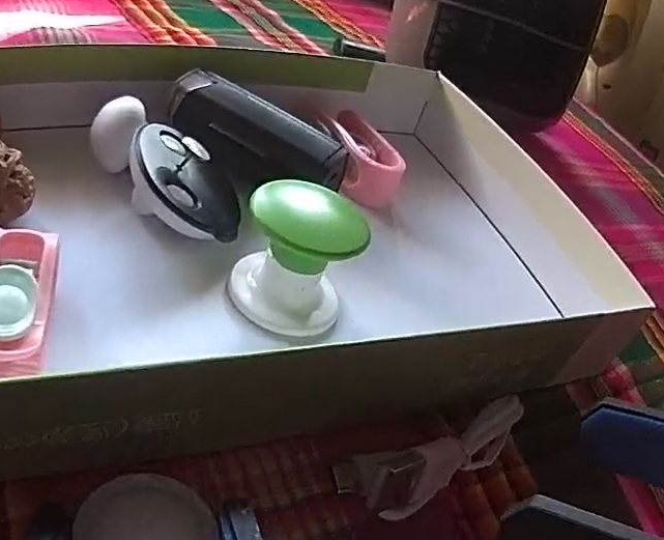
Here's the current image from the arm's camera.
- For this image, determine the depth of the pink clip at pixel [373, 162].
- The pink clip at pixel [373, 162] lies at roughly 231 millimetres from the camera.
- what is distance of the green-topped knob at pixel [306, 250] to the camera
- The picture puts the green-topped knob at pixel [306, 250] at a depth of 159 millimetres.
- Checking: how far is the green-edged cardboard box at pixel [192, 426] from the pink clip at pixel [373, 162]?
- The direct distance between the green-edged cardboard box at pixel [192, 426] and the pink clip at pixel [373, 162] works out to 134 millimetres.
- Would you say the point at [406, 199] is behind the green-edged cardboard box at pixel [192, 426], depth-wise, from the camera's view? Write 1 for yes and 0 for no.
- 1
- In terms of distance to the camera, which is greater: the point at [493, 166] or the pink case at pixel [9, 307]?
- For the point at [493, 166] versus the pink case at pixel [9, 307], the deeper object is the point at [493, 166].
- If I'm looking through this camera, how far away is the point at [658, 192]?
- The distance from the camera to the point at [658, 192] is 406 millimetres.
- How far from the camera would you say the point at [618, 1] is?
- The estimated depth of the point at [618, 1] from the camera is 488 millimetres.
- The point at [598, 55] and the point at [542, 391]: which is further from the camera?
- In terms of distance to the camera, between the point at [598, 55] and the point at [542, 391] the larger belongs to the point at [598, 55].
